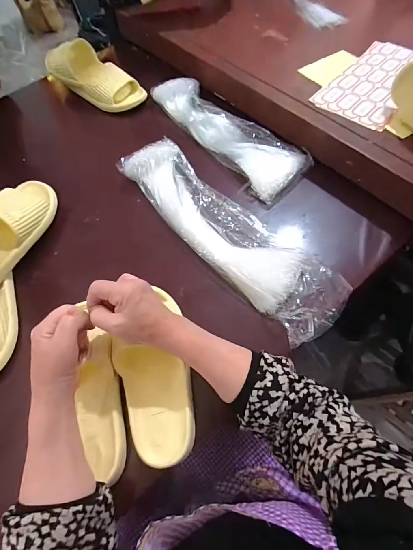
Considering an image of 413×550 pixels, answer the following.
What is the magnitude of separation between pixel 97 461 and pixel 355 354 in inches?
44.39

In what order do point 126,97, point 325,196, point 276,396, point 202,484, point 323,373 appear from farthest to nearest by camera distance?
point 323,373 > point 126,97 > point 325,196 > point 202,484 > point 276,396

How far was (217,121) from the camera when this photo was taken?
0.651 meters

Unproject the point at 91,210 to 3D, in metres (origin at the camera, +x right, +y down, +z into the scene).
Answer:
(-0.227, -0.128, 0.584)

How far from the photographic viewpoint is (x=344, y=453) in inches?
10.16

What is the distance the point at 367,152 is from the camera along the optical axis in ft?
1.720

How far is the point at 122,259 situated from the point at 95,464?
32.9 cm

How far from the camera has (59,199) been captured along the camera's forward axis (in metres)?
0.587

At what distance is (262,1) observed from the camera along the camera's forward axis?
81.8cm

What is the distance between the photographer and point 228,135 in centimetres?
64.0

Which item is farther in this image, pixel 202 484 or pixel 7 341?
pixel 202 484

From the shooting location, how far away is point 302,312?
17.86 inches

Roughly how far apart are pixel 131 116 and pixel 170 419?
0.720 metres

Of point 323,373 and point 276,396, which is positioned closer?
point 276,396

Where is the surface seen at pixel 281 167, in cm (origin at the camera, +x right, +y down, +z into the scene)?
(14.7, -21.1, 57.5)

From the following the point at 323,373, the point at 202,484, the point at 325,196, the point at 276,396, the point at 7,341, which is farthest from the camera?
the point at 323,373

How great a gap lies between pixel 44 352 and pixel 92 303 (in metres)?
0.074

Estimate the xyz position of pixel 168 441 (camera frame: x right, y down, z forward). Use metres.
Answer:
(-0.049, 0.213, 0.378)

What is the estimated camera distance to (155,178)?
1.910 feet

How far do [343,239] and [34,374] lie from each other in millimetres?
516

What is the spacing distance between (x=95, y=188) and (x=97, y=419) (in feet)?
1.430

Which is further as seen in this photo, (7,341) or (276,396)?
(7,341)

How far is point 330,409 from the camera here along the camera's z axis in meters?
0.315
